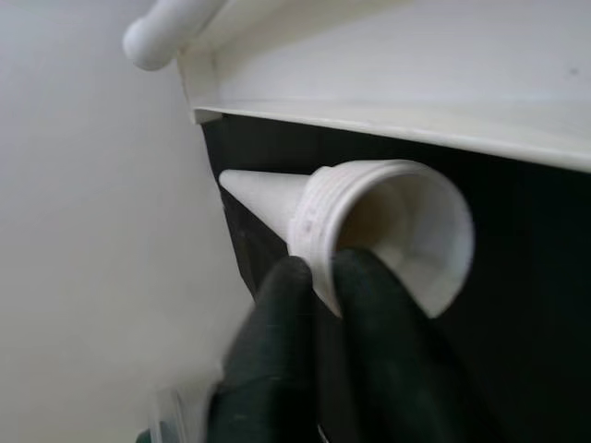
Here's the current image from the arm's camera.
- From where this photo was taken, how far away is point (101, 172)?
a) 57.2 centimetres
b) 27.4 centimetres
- a
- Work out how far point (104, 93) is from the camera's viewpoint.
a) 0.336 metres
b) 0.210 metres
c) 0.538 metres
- c
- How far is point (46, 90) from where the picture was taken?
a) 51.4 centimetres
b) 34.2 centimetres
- a
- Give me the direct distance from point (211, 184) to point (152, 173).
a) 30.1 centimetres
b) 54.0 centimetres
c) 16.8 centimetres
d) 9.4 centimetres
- d
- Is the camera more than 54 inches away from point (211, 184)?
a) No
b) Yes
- a
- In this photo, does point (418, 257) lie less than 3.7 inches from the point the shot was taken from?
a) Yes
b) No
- b
